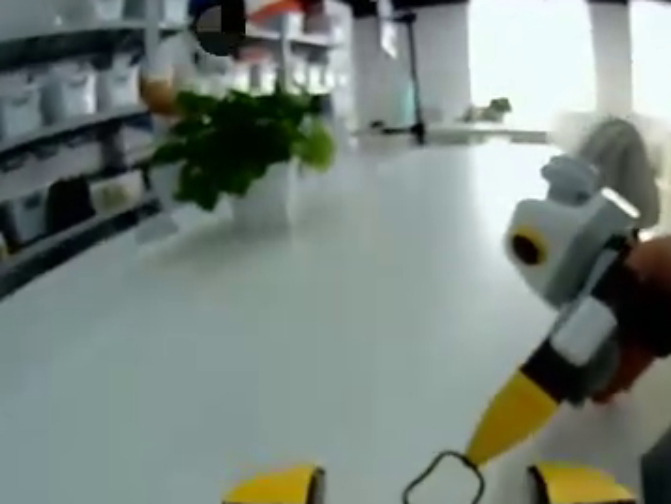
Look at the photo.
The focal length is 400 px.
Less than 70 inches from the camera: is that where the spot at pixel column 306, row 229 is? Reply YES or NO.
YES
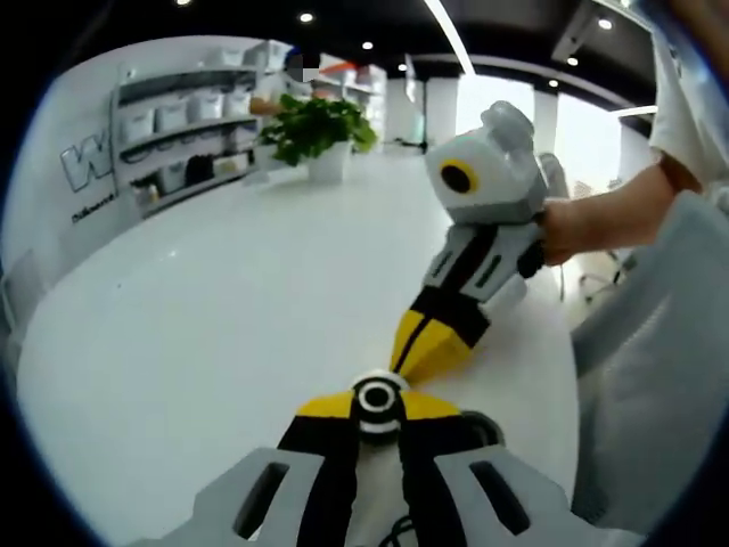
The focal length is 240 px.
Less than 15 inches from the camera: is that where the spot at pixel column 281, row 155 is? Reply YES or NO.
NO
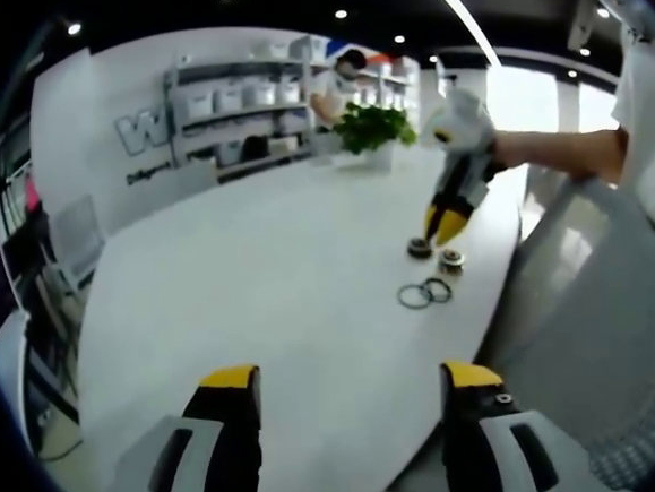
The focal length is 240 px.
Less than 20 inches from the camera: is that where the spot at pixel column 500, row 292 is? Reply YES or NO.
YES
